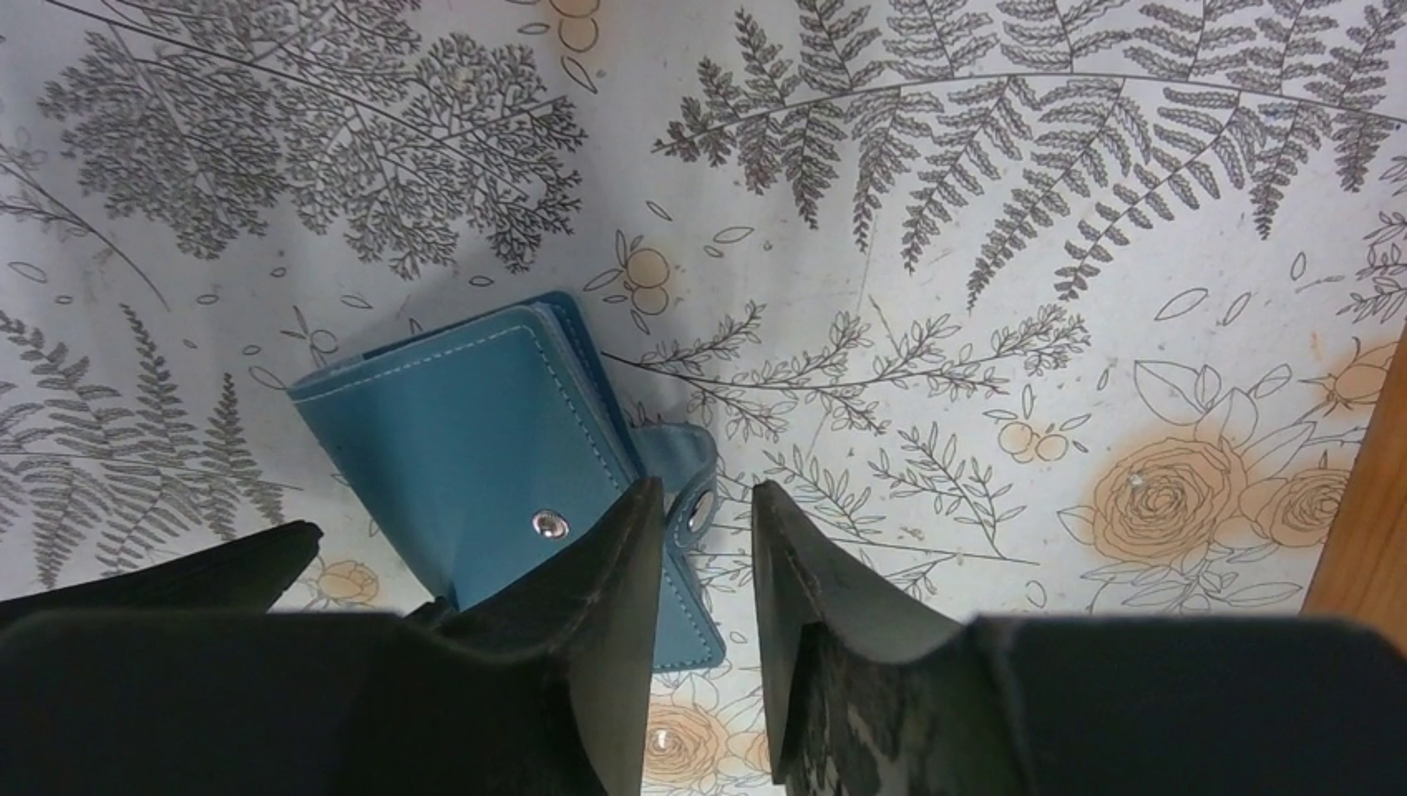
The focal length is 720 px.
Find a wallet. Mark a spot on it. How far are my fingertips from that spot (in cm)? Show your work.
Where the fingertips would meet: pixel (706, 494), depth ≈ 14.9 cm
Wallet: pixel (485, 448), depth ≈ 15.9 cm
Forward = object depth - fingertip depth = 15.9 - 14.9 = 1.0 cm
Right of the fingertips ≈ -4.9 cm
Down from the fingertips ≈ -0.9 cm
Total distance = √(forward² + right² + down²) = √(1.0² + (-4.9)² + (-0.9)²) = 5.1 cm
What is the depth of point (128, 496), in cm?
20.6
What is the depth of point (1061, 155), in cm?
15.8
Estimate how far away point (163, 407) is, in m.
0.193
